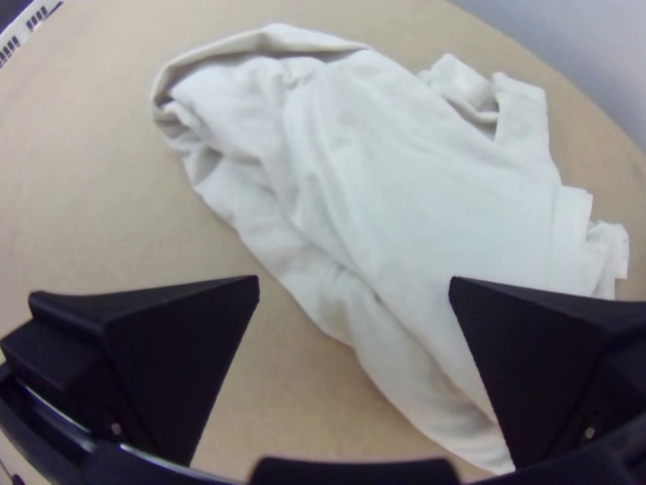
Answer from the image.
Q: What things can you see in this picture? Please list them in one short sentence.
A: I can see a crumpled white cloth on a tan surface, two black gripper fingers, and part of a black-and-white label in a corner.
Q: Of point (296,325) and the white t-shirt at (391,180), which one is farther from the camera?
A: point (296,325)
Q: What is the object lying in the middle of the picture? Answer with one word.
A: Cloth
Q: Given point (205,348) and point (608,139), return the one farther from the camera.
A: point (608,139)
Q: What's the depth of point (352,390) in this frame?
A: 15.2 centimetres
Q: What's the depth of point (424,184) in this frame?
A: 12.9 centimetres
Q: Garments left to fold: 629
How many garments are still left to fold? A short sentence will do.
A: There are 629 garments left to fold.
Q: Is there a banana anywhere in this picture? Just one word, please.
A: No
